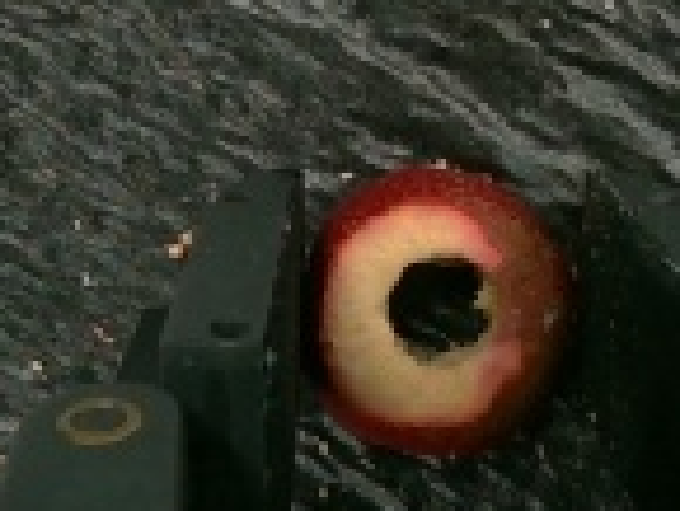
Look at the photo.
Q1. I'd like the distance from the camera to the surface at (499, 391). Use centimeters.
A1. about 8.7 centimeters

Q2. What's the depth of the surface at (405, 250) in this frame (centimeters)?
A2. about 8.4 centimeters

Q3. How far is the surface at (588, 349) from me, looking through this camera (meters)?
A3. about 0.097 meters

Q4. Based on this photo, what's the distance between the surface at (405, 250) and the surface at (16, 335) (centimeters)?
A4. about 5.9 centimeters

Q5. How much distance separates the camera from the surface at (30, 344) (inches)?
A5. about 4.8 inches

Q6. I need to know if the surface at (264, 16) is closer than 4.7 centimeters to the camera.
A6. nope

